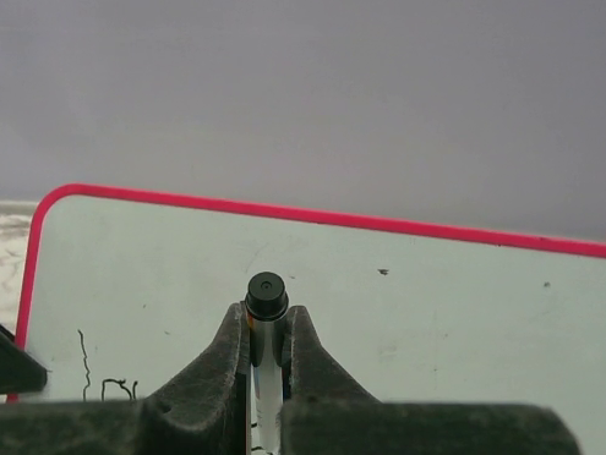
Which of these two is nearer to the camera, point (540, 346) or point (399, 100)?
point (540, 346)

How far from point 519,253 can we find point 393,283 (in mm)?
56

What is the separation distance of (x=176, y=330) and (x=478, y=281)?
0.471 feet

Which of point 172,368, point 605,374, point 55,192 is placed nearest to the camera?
point 605,374

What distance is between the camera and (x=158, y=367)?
0.23m

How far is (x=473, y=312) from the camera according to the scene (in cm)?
21.0

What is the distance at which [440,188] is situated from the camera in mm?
616

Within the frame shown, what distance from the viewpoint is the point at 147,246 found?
0.24 metres

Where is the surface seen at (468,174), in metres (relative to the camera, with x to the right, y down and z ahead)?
(0.204, -0.065, 0.599)

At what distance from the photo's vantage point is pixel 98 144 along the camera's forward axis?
2.122ft

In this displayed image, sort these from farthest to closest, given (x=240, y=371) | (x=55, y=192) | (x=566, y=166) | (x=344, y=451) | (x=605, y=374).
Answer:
(x=566, y=166)
(x=55, y=192)
(x=605, y=374)
(x=240, y=371)
(x=344, y=451)

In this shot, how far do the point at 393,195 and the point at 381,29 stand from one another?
0.665 ft

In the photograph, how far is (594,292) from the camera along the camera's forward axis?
8.03 inches

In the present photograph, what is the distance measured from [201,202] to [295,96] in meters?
0.37

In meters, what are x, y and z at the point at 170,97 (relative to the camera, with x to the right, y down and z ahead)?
(-0.162, -0.159, 0.595)

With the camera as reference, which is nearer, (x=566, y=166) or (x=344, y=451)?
(x=344, y=451)

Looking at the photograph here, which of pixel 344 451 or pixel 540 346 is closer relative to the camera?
pixel 344 451

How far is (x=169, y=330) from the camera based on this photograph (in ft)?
0.77

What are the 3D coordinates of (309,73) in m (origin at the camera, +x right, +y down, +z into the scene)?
(0.007, -0.175, 0.557)

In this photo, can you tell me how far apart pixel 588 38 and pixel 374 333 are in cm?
45.1

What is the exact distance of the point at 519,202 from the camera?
0.61 m

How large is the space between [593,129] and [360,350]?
0.48 meters

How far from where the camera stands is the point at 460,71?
534 millimetres
